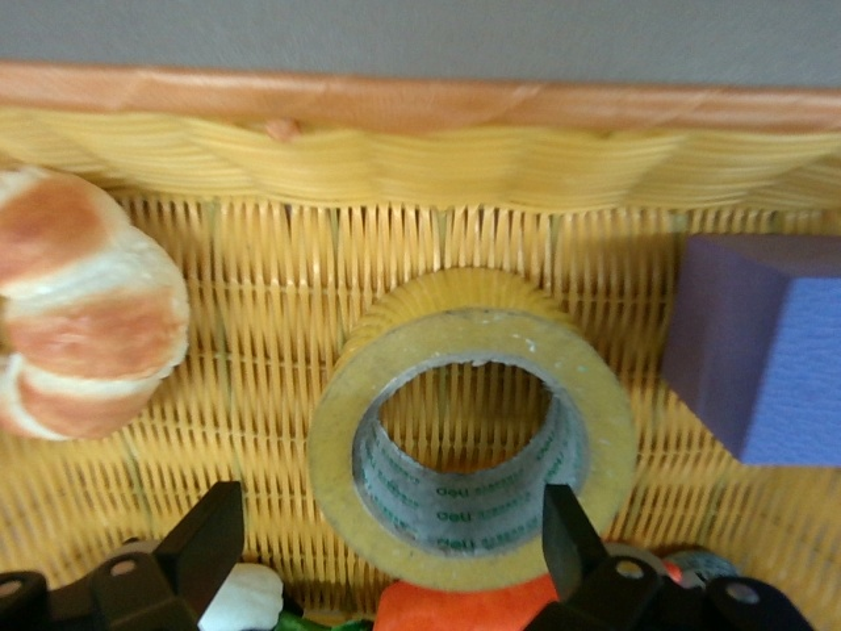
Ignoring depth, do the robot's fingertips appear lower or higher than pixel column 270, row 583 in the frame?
higher
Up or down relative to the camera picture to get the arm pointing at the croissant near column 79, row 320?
up
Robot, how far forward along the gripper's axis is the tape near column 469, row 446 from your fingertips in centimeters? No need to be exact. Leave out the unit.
6
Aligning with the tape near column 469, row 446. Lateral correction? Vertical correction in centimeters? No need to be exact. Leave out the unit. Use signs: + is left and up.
(-3, 0)
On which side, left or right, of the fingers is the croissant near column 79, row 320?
left
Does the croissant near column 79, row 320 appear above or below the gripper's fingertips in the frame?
above
